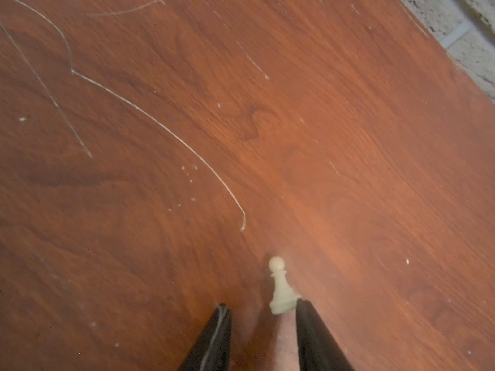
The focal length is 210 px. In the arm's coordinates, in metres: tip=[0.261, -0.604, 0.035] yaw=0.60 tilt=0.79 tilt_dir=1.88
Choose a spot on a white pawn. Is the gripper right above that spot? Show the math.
White pawn: pixel (280, 286)
Going straight down, the gripper lands at: (261, 301)
Error right in the image ≈ 0.008 m
Error up in the image ≈ 0.007 m
Image right, in the arm's axes = (cos(yaw), sin(yaw)) = (cos(0.60), sin(0.60)) = (0.825, 0.565)
Image up, in the arm's axes = (-sin(yaw), cos(yaw)) = (-0.565, 0.825)
Move = error right × image right + error up × image up = 0.008 × (0.825, 0.565) + 0.007 × (-0.565, 0.825) = (0.003, 0.010) m
New position = tip + move = (0.261, -0.604) + (0.003, 0.010) = (0.264, -0.594) m
Length of the move = √(0.003² + 0.010²) = 0.010 m
Lined up (within 0.02 m)? 0.010 < 0.02, so yes
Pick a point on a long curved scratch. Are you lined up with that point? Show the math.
Long curved scratch: pixel (166, 128)
Going straight down, the gripper lands at: (261, 301)
Error right in the image ≈ -0.053 m
Error up in the image ≈ 0.082 m
Image right, in the arm's axes = (cos(yaw), sin(yaw)) = (cos(0.60), sin(0.60)) = (0.825, 0.565)
Image up, in the arm's axes = (-sin(yaw), cos(yaw)) = (-0.565, 0.825)
Move = error right × image right + error up × image up = -0.053 × (0.825, 0.565) + 0.082 × (-0.565, 0.825) = (-0.090, 0.038) m
New position = tip + move = (0.261, -0.604) + (-0.090, 0.038) = (0.171, -0.566) m
Length of the move = √((-0.090)² + 0.038²) = 0.098 m
Lined up (within 0.02 m)? 0.098 ≥ 0.02, so no
